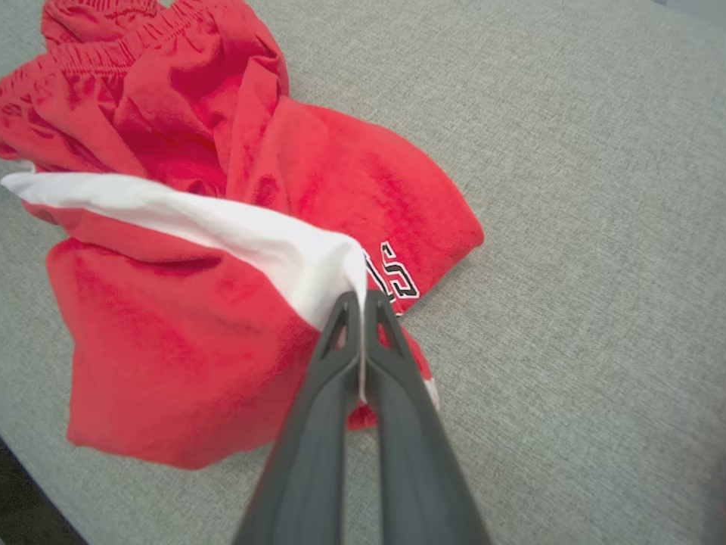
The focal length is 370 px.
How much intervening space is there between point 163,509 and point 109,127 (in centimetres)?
15.6

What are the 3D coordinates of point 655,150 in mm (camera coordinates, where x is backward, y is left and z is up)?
(-186, -144, 60)

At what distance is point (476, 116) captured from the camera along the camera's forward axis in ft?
0.633

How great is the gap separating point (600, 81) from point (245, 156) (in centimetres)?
19.4

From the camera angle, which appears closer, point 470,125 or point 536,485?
point 536,485

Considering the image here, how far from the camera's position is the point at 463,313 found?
0.508ft

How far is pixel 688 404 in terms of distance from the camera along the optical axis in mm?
142

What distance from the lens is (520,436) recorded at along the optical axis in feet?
0.457

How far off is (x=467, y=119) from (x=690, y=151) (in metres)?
0.110

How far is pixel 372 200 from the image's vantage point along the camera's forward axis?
145mm

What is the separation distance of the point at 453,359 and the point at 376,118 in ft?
0.408

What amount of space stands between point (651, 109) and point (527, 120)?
6.8 centimetres

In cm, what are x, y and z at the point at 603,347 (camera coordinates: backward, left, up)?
(-14.9, -9.4, -2.9)

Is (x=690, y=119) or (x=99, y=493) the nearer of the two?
(x=99, y=493)

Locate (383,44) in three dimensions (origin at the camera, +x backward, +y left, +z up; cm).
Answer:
(-21.4, -1.2, 13.1)

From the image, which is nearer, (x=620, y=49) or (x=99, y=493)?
(x=99, y=493)

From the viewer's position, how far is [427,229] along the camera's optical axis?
0.470 feet

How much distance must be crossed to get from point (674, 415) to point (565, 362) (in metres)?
0.043

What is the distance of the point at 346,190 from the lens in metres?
0.146

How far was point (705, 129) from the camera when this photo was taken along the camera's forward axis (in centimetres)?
19.3

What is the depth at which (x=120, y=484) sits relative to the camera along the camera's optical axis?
0.459 ft
